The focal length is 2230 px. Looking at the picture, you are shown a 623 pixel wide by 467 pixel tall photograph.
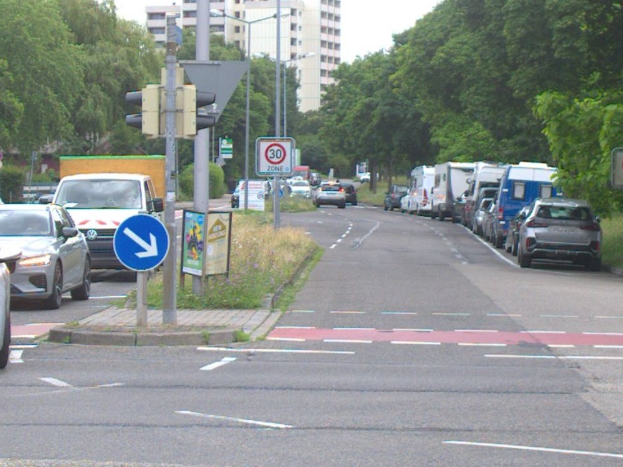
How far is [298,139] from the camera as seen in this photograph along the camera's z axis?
183 ft

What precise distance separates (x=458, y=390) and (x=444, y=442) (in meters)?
4.18

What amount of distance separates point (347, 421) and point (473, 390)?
114 inches

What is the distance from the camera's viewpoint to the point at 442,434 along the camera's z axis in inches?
543

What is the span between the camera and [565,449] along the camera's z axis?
1298cm

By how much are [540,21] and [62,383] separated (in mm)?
28979

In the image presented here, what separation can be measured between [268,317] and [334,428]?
12.8m

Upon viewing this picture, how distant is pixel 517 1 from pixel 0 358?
96.9ft

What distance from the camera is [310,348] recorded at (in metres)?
21.8

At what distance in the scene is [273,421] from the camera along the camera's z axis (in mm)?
14741

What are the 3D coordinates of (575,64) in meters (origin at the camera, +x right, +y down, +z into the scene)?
(5.52, -3.52, 46.80)

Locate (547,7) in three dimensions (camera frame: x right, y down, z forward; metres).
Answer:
(4.86, -4.64, 46.13)

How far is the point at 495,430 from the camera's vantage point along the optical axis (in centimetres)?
1420

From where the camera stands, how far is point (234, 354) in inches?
834

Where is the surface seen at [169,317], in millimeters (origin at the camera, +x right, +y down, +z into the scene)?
(-1696, 990, 26478)

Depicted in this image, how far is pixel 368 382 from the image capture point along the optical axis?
18129 millimetres

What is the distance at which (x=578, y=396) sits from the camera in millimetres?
16845

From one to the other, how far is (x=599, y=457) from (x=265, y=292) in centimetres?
1854
